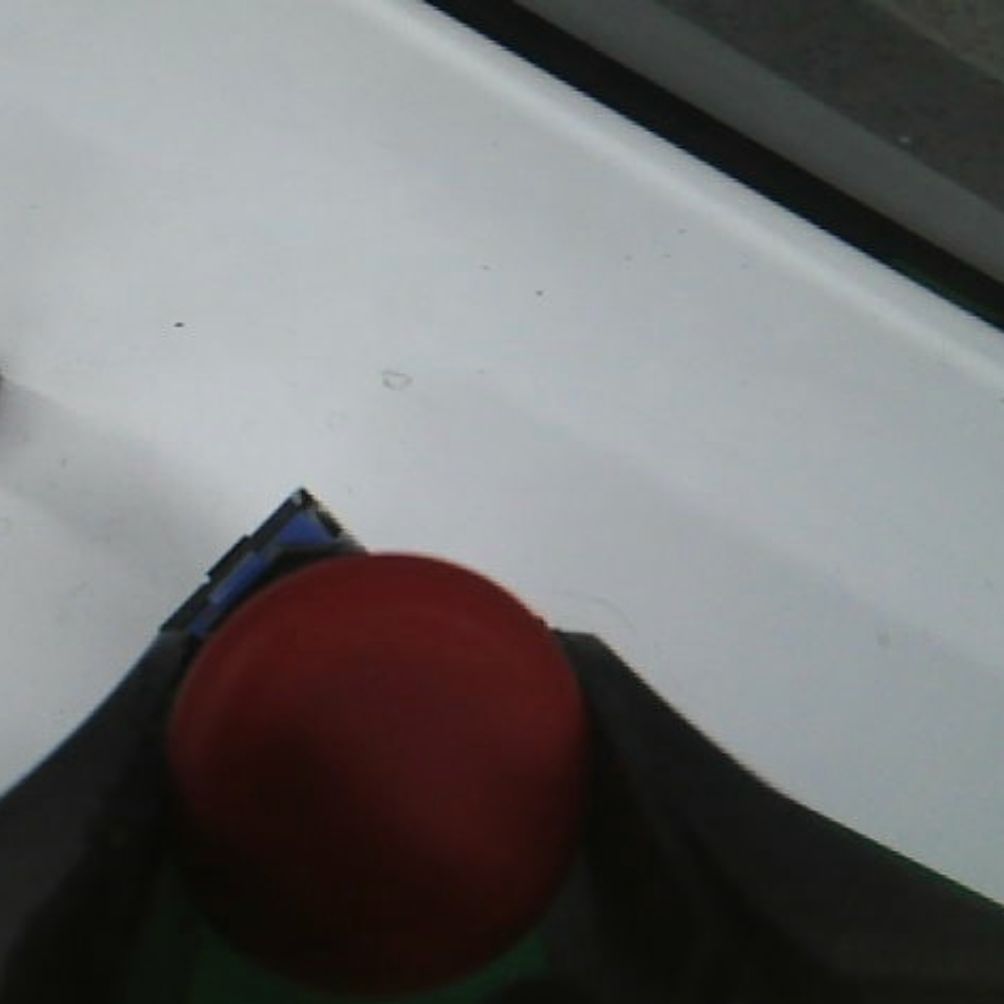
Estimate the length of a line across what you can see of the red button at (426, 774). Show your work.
Physical size ≈ 3.8 cm
Edges: (172, 774), (584, 774)
Size in the image = 584 - 172 = 412 px
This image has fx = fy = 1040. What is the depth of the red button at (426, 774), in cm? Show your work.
Depth = focal length · physical size / size in the image = 1040 · 3.8 / 412 = 9.6 cm
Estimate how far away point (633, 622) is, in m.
0.33
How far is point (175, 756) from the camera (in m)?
0.10
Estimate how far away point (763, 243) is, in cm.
35.2
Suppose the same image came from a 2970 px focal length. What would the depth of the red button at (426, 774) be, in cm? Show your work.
Depth = focal length · physical size / size in the image = 2970 · 3.8 / 412 = 27.4 cm
